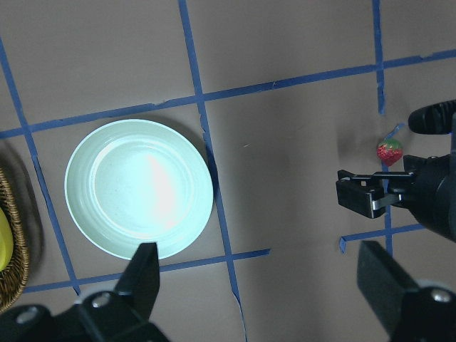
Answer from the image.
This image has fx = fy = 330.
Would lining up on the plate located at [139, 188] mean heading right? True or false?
False.
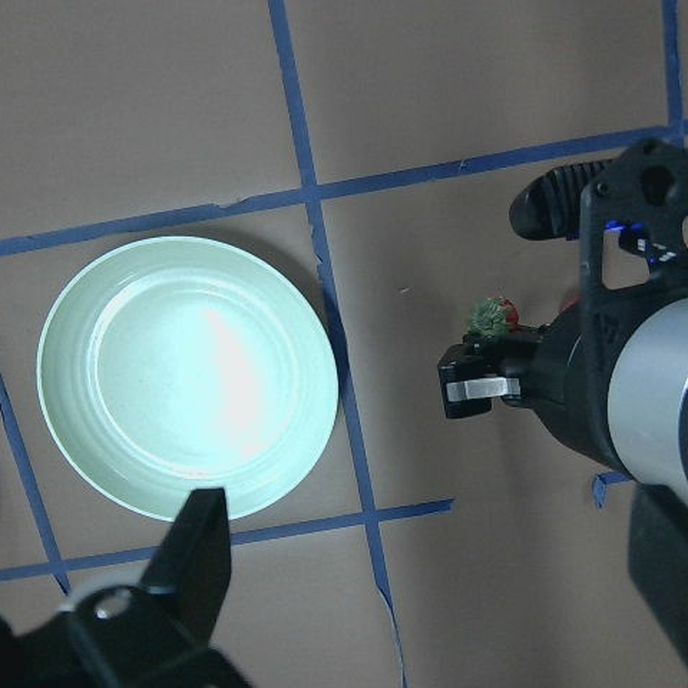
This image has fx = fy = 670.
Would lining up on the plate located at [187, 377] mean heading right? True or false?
False.
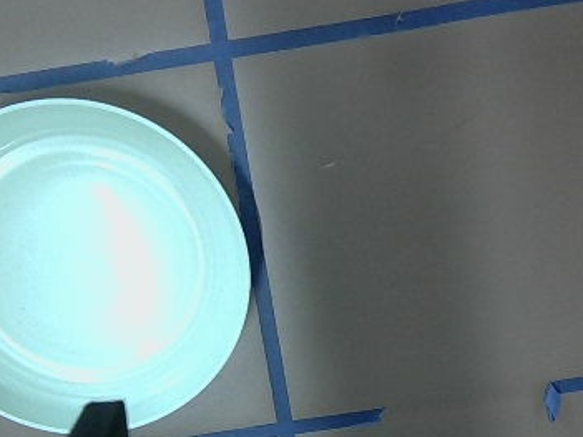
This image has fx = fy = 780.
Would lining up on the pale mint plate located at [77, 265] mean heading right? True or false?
False.
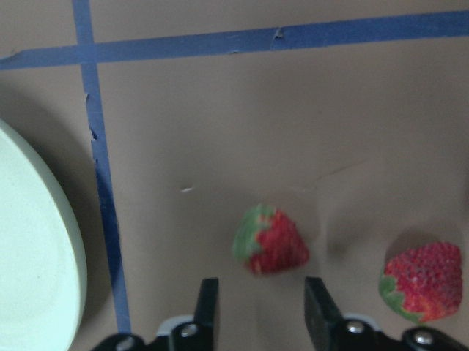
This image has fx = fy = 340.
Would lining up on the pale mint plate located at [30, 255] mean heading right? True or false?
False.
